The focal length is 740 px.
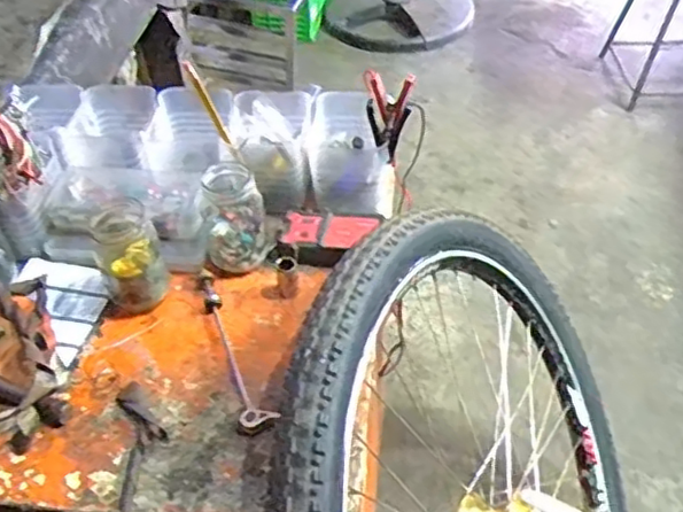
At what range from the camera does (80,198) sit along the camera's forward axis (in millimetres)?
792

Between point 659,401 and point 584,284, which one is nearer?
point 659,401

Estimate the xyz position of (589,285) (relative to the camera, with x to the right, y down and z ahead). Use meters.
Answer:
(0.446, 0.053, 1.342)

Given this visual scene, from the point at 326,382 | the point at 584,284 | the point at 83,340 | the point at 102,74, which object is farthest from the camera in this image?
the point at 584,284

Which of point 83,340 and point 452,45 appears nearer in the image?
point 83,340

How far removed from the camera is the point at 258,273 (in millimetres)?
758

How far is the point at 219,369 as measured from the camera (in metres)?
0.674

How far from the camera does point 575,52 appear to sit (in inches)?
75.47

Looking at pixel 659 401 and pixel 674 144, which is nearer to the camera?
pixel 659 401

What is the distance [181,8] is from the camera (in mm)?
1345

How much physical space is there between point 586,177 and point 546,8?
684mm

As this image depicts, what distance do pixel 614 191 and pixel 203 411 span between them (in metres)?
1.182

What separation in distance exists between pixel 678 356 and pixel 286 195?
78.2 centimetres

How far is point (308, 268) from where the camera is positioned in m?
0.763

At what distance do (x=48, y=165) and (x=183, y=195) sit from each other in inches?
5.59

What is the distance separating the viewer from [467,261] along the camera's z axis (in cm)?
79.5

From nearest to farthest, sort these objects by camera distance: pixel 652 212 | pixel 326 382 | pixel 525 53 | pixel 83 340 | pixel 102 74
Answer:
pixel 326 382, pixel 83 340, pixel 102 74, pixel 652 212, pixel 525 53

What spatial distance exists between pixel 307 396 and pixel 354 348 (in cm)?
5.8

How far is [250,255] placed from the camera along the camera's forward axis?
2.458 feet

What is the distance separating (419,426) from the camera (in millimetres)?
1224

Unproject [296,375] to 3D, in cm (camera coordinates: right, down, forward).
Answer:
(-3.4, 9.0, 55.5)

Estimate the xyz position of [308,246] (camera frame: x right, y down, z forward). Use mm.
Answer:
(-35, -10, 762)

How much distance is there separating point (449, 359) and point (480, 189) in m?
0.471
